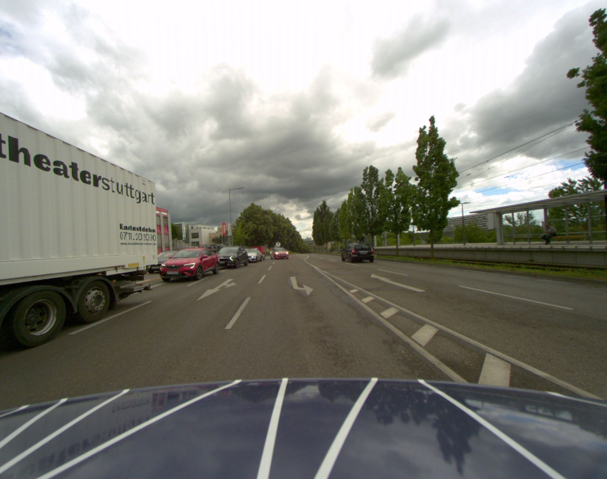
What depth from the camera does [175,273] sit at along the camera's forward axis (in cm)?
1149

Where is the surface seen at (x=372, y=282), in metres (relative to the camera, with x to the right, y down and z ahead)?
(2.79, 1.80, 11.06)

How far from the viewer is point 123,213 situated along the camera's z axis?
6.52 m

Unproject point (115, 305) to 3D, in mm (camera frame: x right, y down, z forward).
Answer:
(-4799, 1693, 6391)

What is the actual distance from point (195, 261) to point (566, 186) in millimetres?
36667

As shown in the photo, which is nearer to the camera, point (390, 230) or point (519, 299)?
point (519, 299)

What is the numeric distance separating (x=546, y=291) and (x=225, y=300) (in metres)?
9.66

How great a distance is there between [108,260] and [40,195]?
2.03 meters

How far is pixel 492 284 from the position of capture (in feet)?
32.7

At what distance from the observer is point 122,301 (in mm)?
6872

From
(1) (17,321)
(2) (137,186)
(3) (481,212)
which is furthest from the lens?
(3) (481,212)

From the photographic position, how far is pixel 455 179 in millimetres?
18249

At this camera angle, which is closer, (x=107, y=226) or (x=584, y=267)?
(x=107, y=226)

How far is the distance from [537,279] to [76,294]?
13782mm

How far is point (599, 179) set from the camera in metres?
8.61

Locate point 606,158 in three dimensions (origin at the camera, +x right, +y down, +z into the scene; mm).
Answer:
(9332, -2496, 8941)

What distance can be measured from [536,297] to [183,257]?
14309mm

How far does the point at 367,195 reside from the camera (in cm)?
2892

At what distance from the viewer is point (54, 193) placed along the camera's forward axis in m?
4.54

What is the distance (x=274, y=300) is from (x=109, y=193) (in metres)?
5.18

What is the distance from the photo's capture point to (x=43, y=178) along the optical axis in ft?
14.2

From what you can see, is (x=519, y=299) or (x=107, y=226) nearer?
(x=107, y=226)

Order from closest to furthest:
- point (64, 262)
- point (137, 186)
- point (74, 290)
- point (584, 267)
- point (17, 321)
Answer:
1. point (17, 321)
2. point (64, 262)
3. point (74, 290)
4. point (137, 186)
5. point (584, 267)
